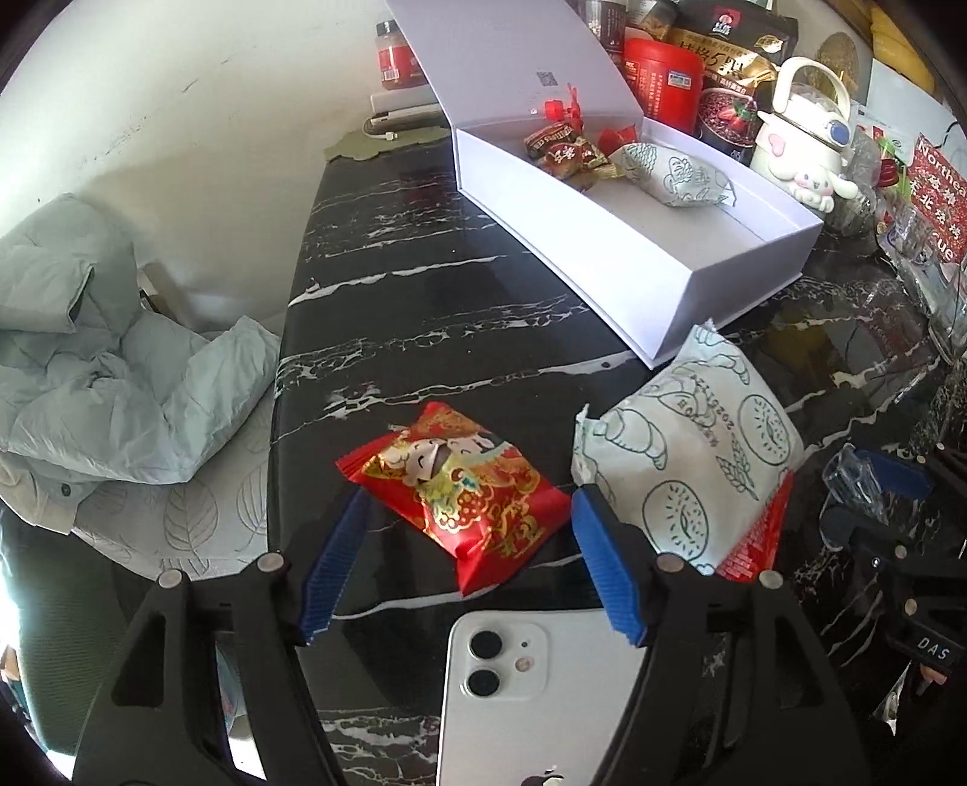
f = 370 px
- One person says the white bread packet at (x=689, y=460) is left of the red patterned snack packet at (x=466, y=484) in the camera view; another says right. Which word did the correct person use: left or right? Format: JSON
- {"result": "right"}
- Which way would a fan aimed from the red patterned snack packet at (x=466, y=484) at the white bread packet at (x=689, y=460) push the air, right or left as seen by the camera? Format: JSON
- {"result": "right"}
